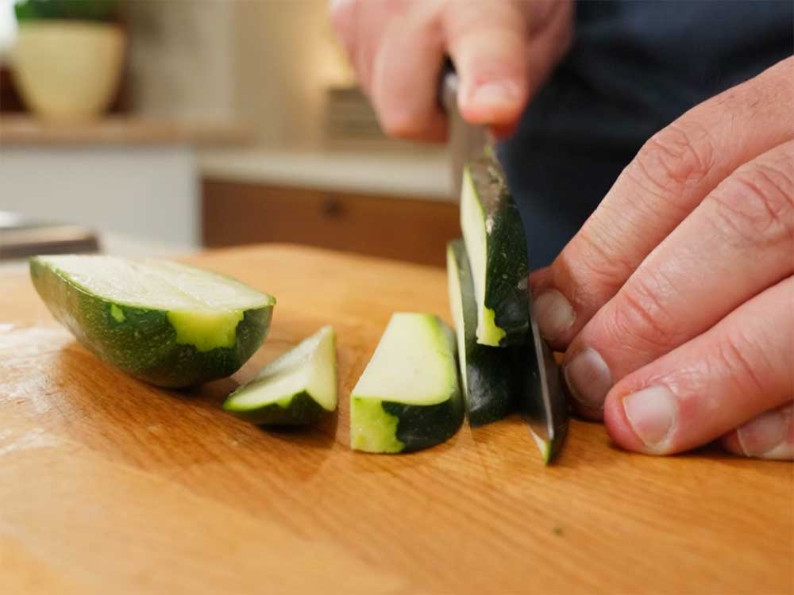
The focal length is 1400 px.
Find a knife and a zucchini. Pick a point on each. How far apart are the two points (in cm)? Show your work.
Knife: pixel (534, 351), depth ≈ 46.1 cm
Zucchini: pixel (154, 316), depth ≈ 46.2 cm
Gap in the image plane ≈ 12.6 cm
Depth gap = 46.2 - 46.1 = 0.1 cm
Distance = √(gap in the image plane² + depth gap²) = √(12.6² + 0.1²) = 12.6 cm
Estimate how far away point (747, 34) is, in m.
0.543
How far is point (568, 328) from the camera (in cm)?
47.8
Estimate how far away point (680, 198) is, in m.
0.467
